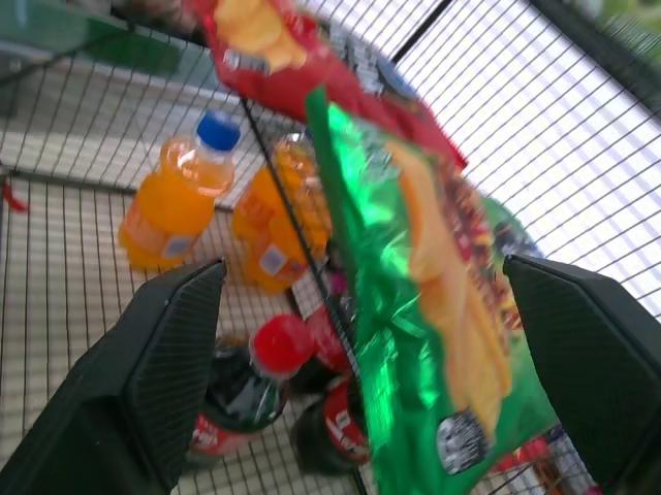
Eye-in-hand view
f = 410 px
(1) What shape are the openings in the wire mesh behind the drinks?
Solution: The openings in the mesh are small and roughly rectangular.
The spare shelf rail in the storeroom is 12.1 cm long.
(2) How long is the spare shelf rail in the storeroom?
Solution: 12.1 cm
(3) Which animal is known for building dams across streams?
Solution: The beaver
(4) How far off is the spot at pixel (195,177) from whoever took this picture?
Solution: 30.4 centimeters
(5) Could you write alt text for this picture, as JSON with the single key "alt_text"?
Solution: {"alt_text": "A gripper's two dark jaws in front of a wire basket holding shiny snack bags and bottles of orange and dark drinks."}
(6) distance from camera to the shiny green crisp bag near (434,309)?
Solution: 13.2 centimeters
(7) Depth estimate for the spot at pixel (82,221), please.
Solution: 36.7 centimeters
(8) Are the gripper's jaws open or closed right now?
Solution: The gripper is open, with a wide gap between its two dark jaws.
